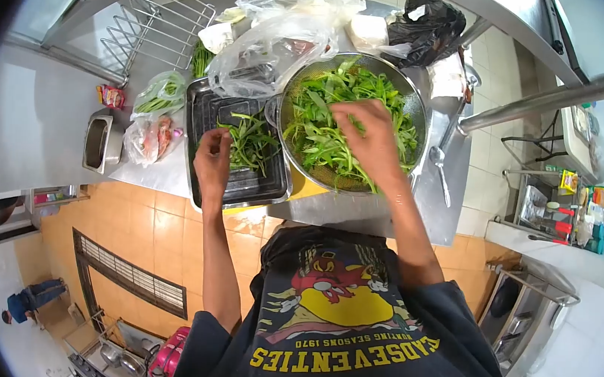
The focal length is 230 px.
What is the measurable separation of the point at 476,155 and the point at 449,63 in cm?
130.5

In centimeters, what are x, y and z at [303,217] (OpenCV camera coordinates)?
(0.3, 7.1, 55.2)

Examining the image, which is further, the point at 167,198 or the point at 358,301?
the point at 167,198

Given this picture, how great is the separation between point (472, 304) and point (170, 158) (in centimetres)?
223.9

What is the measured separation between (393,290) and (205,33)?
747mm

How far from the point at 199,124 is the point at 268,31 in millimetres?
287

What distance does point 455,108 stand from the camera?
0.516m

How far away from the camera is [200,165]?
1.250ft

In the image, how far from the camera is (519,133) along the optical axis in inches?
51.03

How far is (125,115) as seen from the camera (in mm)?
568

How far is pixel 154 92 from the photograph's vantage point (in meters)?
0.451

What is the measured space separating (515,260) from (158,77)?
8.420 ft

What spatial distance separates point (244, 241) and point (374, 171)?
1.274 m

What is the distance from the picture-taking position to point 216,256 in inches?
14.72

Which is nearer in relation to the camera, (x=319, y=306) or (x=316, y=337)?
(x=316, y=337)

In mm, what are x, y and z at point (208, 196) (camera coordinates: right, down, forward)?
(-162, 12, 374)

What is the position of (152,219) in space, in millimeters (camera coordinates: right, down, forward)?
(-1162, 227, 1497)

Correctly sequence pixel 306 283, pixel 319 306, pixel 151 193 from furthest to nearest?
pixel 151 193 > pixel 306 283 > pixel 319 306

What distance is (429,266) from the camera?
1.023ft

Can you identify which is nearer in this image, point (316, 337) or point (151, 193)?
point (316, 337)

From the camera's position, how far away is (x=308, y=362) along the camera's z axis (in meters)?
0.188

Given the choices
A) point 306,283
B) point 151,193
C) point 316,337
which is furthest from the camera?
point 151,193

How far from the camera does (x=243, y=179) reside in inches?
21.71
